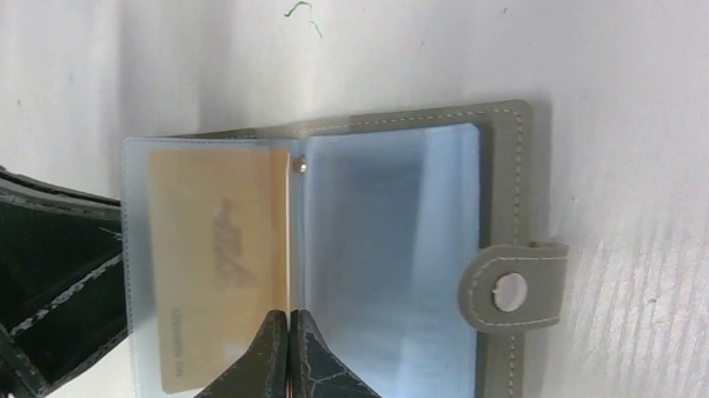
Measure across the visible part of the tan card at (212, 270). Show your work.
Actual size: about 4.7 cm
Edges: (152, 270), (286, 270)
Apparent size = 286 - 152 = 134 px
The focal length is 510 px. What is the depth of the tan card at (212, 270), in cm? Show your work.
Distance from the camera = focal length * actual size / apparent size = 510 * 4.7 / 134 = 17.9 cm
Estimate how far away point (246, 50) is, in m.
0.200
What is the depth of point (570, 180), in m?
0.153
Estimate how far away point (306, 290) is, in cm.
19.6
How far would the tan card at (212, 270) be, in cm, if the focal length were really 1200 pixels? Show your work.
Distance from the camera = focal length * actual size / apparent size = 1200 * 4.7 / 134 = 42.1 cm
